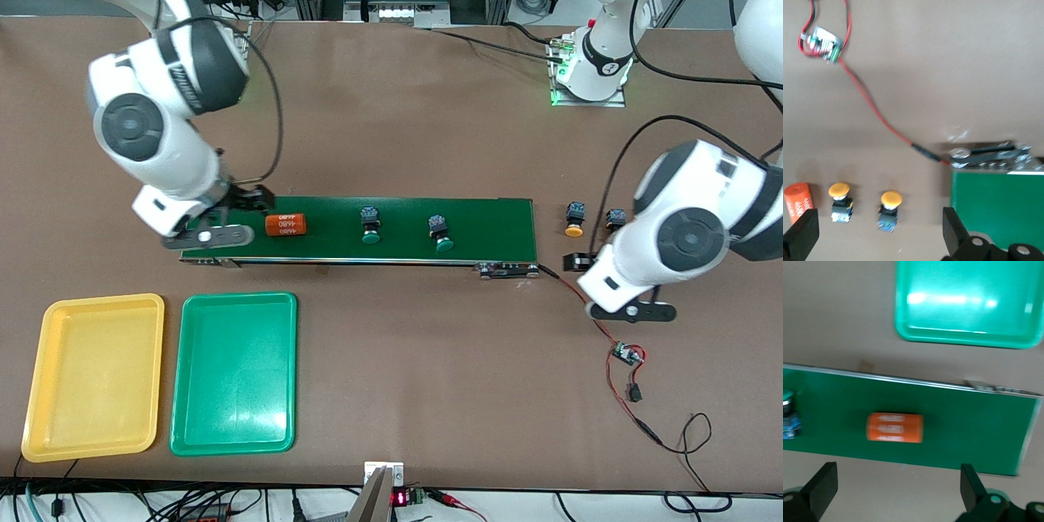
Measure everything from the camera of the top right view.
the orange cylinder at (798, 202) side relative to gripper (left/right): Left
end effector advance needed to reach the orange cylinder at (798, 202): 23.9 centimeters
